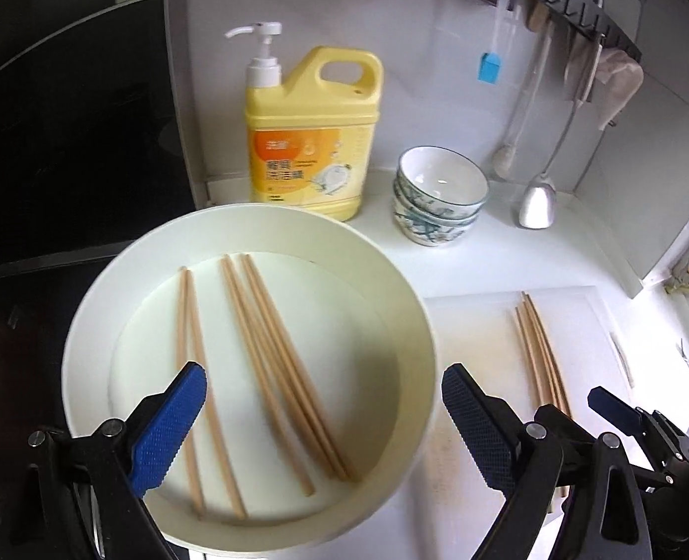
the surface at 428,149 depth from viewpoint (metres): 0.366
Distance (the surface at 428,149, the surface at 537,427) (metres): 0.370
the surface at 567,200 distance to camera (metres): 0.548
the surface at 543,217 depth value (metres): 0.448
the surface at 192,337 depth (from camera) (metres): 0.244
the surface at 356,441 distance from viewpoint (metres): 0.211
